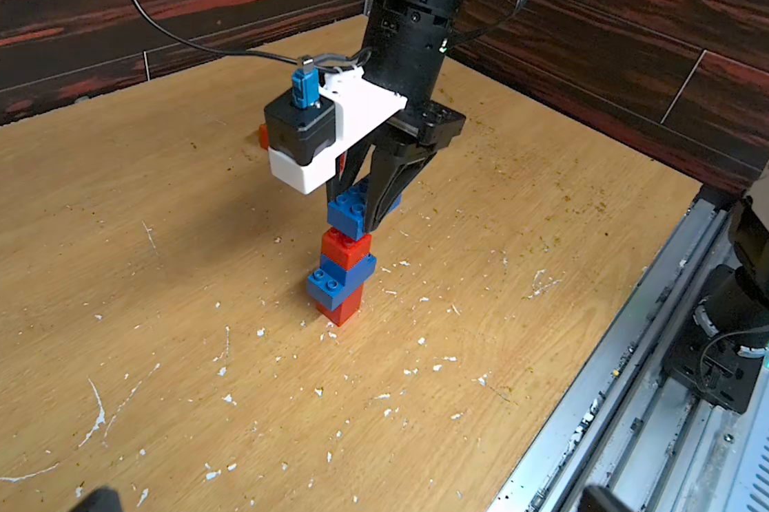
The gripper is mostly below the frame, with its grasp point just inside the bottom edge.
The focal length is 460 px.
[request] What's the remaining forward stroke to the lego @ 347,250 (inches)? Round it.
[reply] 11
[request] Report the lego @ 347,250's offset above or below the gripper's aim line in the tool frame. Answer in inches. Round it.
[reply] down: 3
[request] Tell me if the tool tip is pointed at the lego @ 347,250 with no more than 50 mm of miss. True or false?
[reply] False.
